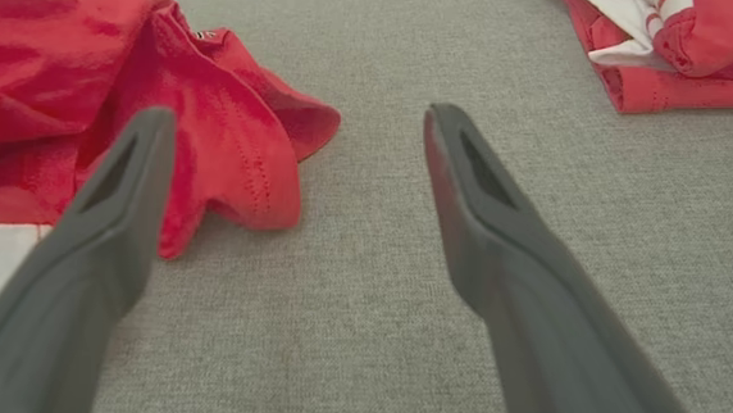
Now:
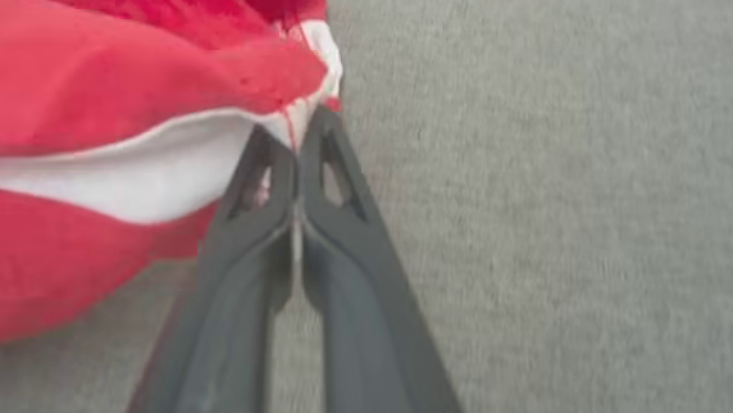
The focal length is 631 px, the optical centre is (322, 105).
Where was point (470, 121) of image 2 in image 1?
[320, 196]
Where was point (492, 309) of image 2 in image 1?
[350, 338]
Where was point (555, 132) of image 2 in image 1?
[386, 196]
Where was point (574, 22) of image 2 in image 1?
[393, 111]
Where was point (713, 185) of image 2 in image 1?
hidden
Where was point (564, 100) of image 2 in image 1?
[390, 171]
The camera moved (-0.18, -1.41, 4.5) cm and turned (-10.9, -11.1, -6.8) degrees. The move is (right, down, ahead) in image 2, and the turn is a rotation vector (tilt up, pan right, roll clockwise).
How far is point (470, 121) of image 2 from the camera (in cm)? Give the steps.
Match in image 1: (320, 196)
Lens distortion: small
Corrected for the turn = (320, 196) rotated by (10.9, 11.1, 6.8) degrees = (439, 82)
Disparity in y = 82 - 121 = -39 px
Pixels from centre = 82 - 105 = -23 px
Depth = (focal length * move down - pixels from centre * move ahead) / disparity = (631 * (-1.41) - (-23) * 4.5) / (-39) = (-889.71 - (-103.5)) / (-39) = -786.21 / (-39) = 20.2 cm
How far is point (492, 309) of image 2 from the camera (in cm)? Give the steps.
Match in image 1: (350, 338)
Lens distortion: small
Corrected for the turn = (350, 338) rotated by (10.9, 11.1, 6.8) degrees = (450, 222)
Disparity in y = 222 - 309 = -87 px
Pixels from centre = 222 - 105 = 117 px
Depth = (focal length * move down - pixels from centre * move ahead) / disparity = (631 * (-1.41) - 117 * 4.5) / (-87) = (-889.71 - 526.5) / (-87) = -1416.21 / (-87) = 16.3 cm
